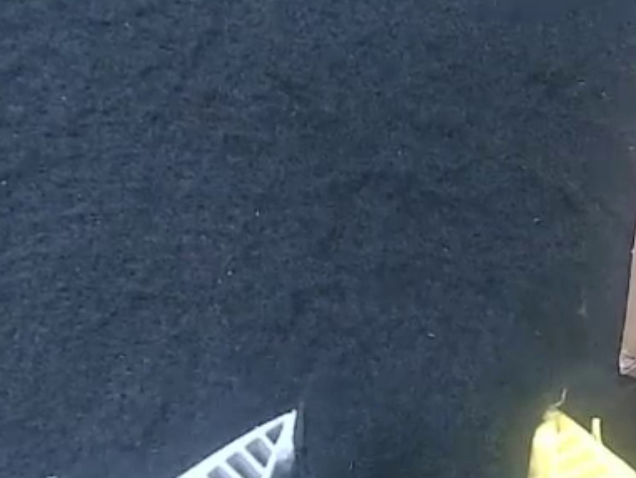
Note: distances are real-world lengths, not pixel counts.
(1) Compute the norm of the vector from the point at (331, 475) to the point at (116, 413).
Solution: 0.048 meters
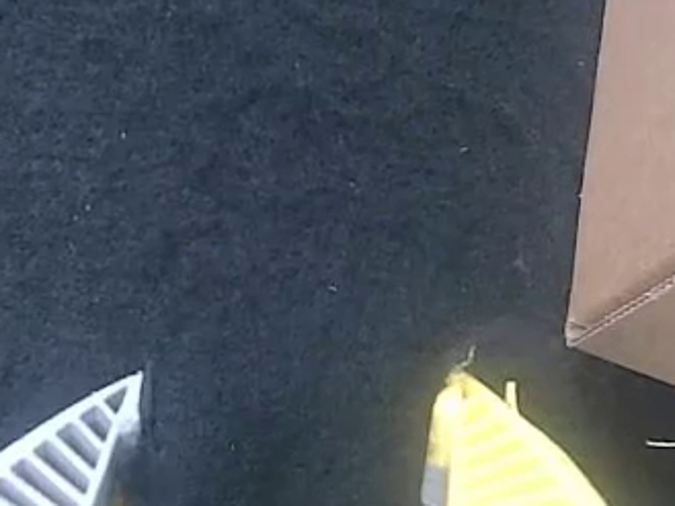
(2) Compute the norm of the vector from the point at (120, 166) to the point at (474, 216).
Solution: 0.077 meters
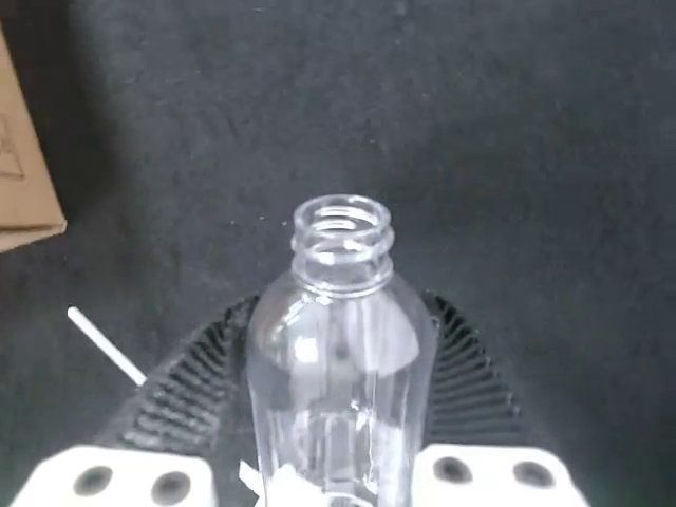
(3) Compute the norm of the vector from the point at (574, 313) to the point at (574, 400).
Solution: 0.033 meters
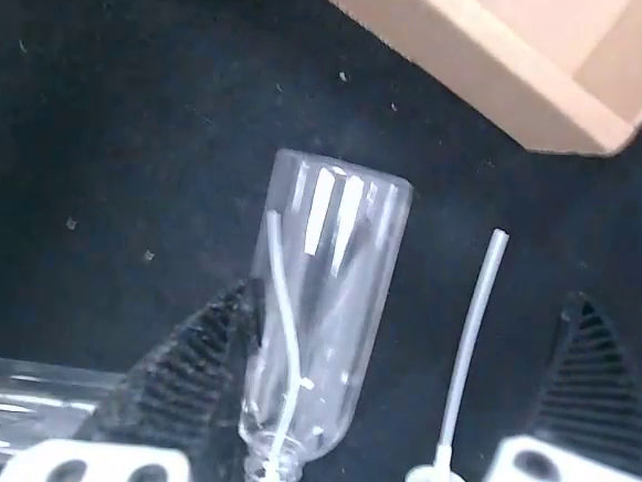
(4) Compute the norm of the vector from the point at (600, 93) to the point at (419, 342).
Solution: 0.103 meters
